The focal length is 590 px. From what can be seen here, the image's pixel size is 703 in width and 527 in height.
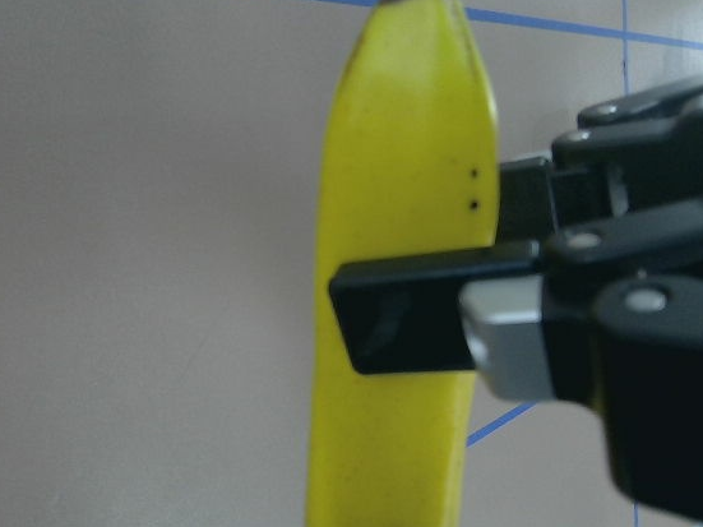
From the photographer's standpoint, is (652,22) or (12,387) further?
(652,22)

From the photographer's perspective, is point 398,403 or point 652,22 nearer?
point 398,403

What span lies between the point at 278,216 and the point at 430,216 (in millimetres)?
311

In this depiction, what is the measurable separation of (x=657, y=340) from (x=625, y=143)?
0.236 feet

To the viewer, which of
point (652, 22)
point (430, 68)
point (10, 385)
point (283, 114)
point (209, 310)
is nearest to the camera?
point (430, 68)

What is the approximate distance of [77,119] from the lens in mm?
317

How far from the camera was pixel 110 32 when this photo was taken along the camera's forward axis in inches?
12.83

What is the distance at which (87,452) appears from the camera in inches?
13.14

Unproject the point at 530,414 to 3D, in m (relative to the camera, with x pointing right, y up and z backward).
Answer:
(0.196, -0.166, -0.660)

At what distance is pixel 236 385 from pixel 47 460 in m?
0.122

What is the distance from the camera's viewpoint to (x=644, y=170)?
0.128 m

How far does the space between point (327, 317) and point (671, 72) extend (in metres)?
0.926

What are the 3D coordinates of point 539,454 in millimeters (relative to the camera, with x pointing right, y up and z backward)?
(212, -216, -679)

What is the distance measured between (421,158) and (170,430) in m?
0.315

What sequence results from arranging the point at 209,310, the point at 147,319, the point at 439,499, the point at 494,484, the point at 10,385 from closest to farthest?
the point at 439,499
the point at 10,385
the point at 147,319
the point at 209,310
the point at 494,484

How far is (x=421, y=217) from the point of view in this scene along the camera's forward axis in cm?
11.1

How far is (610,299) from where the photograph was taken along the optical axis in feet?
0.255

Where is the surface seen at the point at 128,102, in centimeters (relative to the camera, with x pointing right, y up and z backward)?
(-12.8, 9.3, -33.5)

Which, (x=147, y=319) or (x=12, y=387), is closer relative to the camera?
(x=12, y=387)

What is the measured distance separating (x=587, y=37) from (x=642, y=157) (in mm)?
650

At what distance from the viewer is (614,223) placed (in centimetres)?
9.4

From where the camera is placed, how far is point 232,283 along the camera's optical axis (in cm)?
39.2

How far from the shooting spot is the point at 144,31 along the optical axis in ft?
1.113
